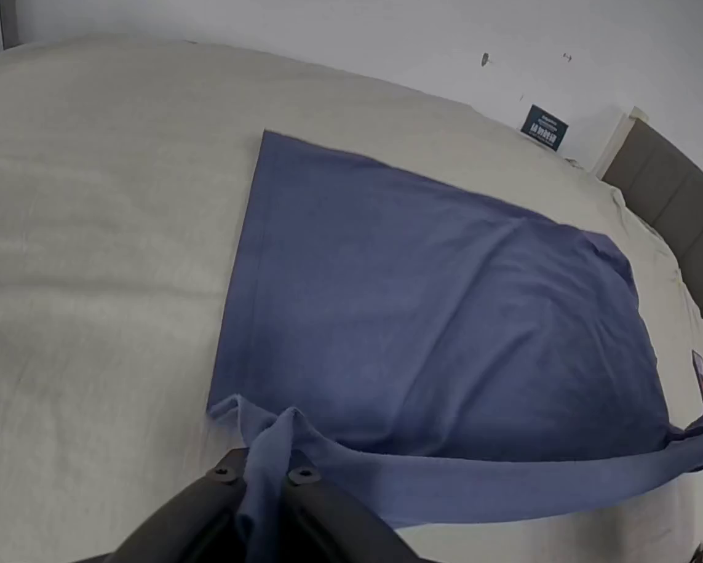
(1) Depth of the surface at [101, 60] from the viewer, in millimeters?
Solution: 513mm
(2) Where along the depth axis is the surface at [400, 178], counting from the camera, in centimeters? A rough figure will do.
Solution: 44cm
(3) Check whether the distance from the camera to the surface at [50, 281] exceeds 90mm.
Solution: yes
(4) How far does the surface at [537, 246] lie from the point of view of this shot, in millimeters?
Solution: 452mm
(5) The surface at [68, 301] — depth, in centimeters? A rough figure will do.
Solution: 18cm
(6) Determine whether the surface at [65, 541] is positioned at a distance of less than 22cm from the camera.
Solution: yes
